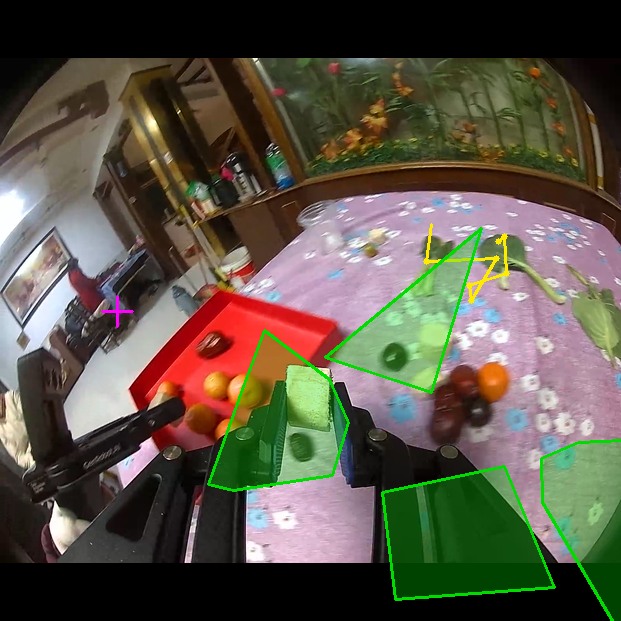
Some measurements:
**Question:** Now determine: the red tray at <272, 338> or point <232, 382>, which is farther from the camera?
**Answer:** the red tray at <272, 338>

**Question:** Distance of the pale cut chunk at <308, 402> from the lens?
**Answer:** about 111 millimetres

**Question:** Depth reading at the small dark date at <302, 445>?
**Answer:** about 188 millimetres

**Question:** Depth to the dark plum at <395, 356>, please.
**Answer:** about 215 millimetres

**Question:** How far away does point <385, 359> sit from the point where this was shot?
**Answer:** about 219 millimetres

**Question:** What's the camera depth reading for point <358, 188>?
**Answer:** about 1155 millimetres

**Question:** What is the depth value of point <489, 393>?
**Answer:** about 147 millimetres

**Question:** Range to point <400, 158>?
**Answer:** about 953 millimetres

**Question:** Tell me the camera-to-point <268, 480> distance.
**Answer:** about 65 millimetres

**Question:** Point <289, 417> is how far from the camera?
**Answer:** about 112 millimetres

